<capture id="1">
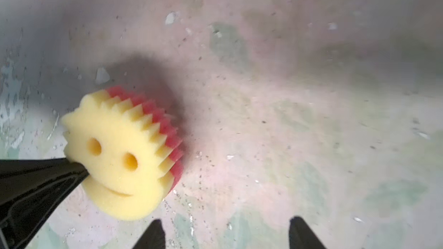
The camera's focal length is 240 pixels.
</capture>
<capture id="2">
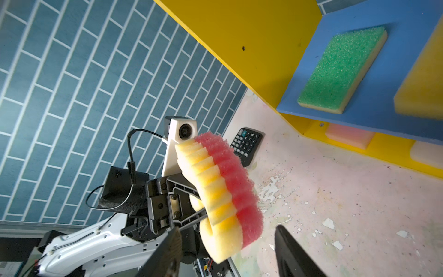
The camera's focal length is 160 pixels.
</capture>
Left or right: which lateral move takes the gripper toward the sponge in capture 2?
Right.
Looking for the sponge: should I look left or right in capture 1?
Left.
